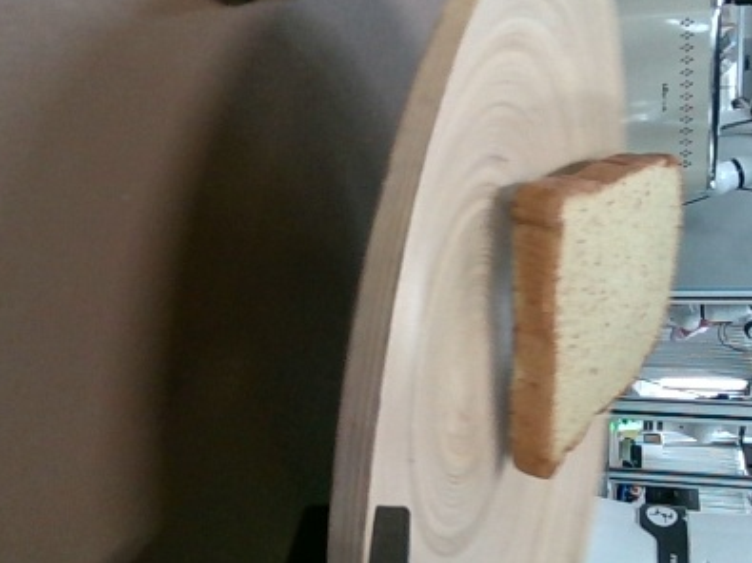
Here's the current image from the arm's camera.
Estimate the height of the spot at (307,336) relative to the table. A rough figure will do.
It's 0.00m up.
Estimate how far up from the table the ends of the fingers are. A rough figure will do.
I'd estimate 0.03m.
